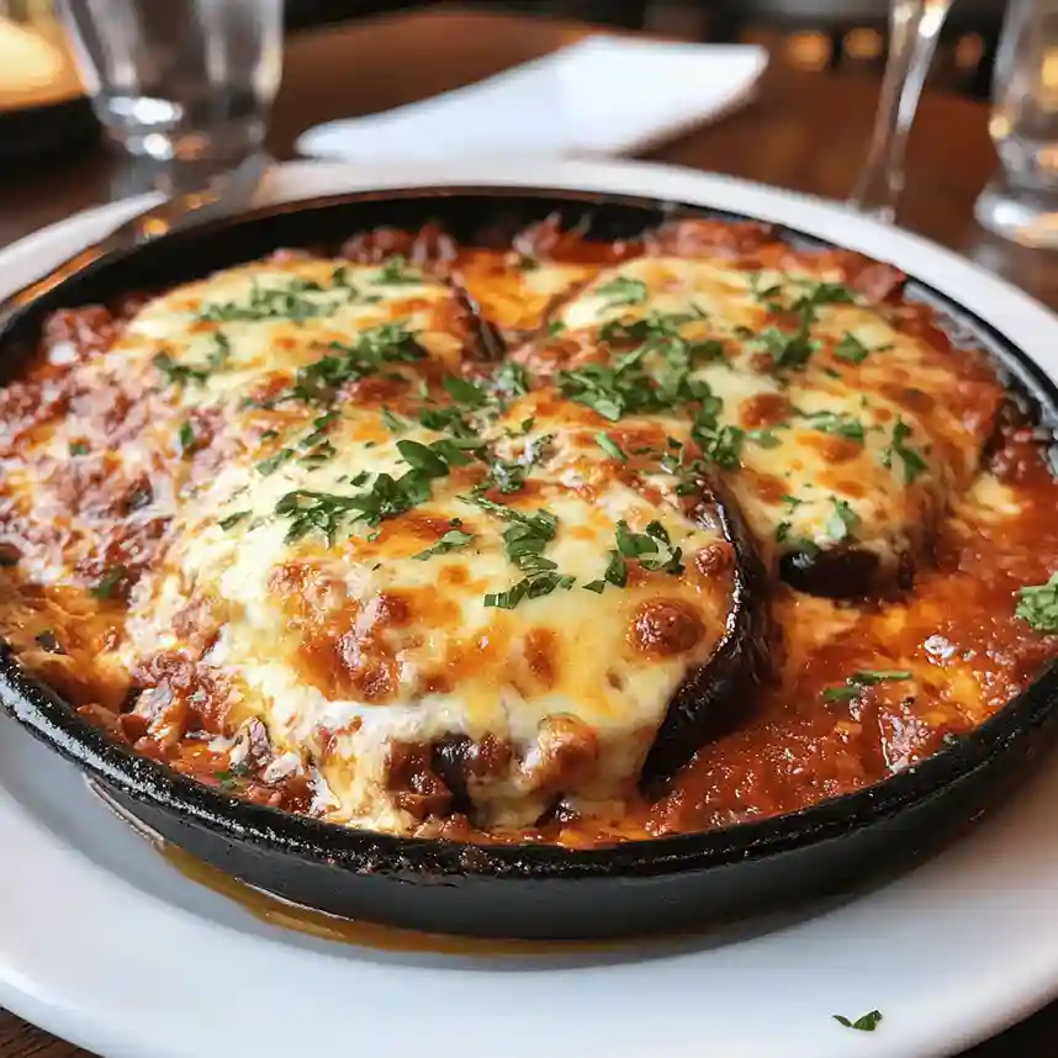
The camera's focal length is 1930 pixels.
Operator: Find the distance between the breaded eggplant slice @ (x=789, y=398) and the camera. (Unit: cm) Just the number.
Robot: 43.9
